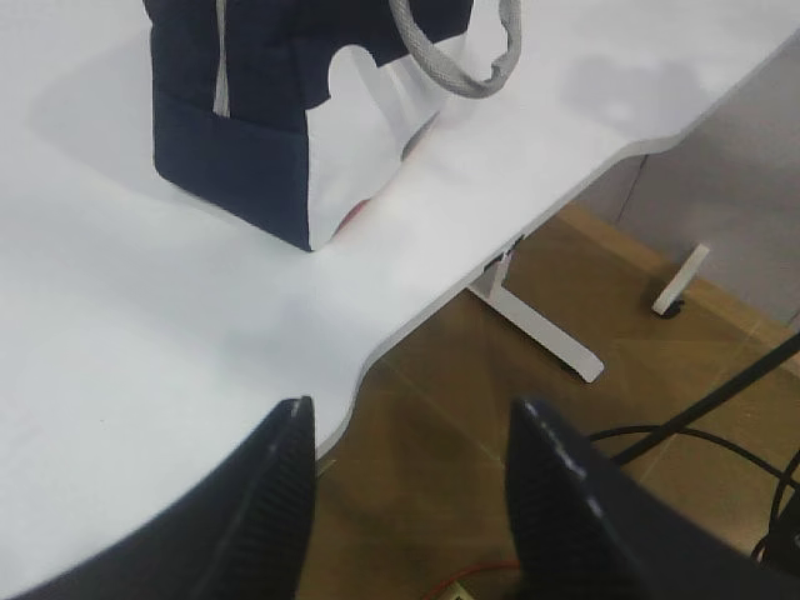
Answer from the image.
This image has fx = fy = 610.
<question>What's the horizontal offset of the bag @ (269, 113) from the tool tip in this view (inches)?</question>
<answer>Left by 3.2 inches</answer>
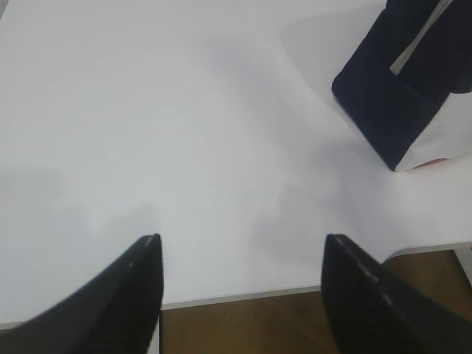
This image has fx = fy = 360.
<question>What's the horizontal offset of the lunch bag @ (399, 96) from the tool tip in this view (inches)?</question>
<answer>Right by 6.3 inches</answer>
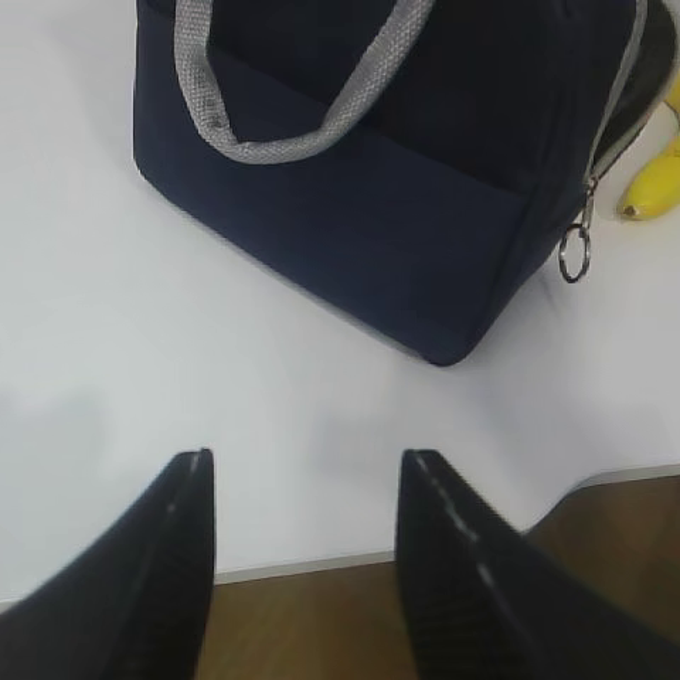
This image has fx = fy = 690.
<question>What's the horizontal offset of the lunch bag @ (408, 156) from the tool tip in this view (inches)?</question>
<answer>Right by 1.6 inches</answer>
